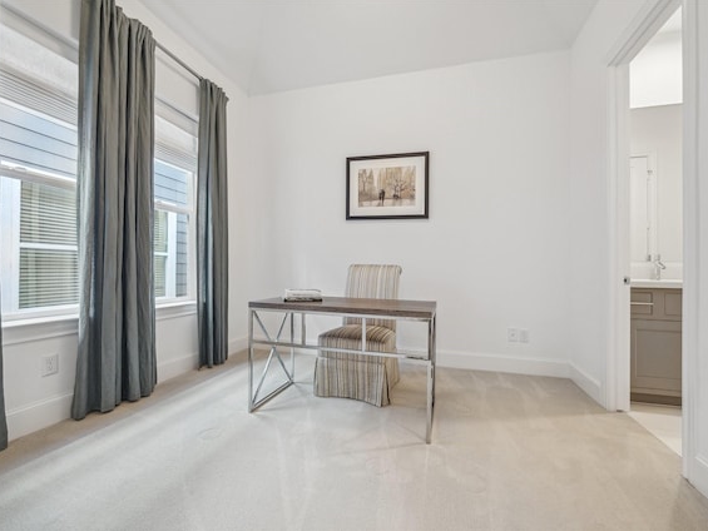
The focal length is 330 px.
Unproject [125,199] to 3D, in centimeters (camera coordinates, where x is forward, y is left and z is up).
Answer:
(225, 150, 44)

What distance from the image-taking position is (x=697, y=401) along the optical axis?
134 cm

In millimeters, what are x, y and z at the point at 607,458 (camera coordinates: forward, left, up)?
(1569, -1233, -940)

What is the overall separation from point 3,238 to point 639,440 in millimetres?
3634

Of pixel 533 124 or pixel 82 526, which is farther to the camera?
pixel 533 124

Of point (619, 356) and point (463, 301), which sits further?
point (463, 301)

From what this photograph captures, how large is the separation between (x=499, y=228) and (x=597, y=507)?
215 centimetres

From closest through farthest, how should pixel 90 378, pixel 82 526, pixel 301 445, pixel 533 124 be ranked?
pixel 82 526, pixel 301 445, pixel 90 378, pixel 533 124

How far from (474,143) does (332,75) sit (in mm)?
1582

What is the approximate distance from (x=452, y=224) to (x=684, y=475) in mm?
2171

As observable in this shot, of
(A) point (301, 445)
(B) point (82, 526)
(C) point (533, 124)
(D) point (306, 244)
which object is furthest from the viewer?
(D) point (306, 244)

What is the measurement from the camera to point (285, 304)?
2024 mm

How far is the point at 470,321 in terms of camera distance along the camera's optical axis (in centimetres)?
300

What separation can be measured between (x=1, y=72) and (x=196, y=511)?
7.81 ft

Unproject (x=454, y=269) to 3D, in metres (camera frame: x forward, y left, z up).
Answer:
(3.06, -0.94, -0.04)

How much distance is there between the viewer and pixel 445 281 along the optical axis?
3.08 m

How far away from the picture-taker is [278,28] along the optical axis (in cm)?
316

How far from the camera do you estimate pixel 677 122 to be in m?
2.70

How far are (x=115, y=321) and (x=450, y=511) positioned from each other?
2.16 m

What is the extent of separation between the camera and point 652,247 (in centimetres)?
278

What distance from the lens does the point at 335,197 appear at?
11.2 ft

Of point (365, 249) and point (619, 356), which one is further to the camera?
point (365, 249)

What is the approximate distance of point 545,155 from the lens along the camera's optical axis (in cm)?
282
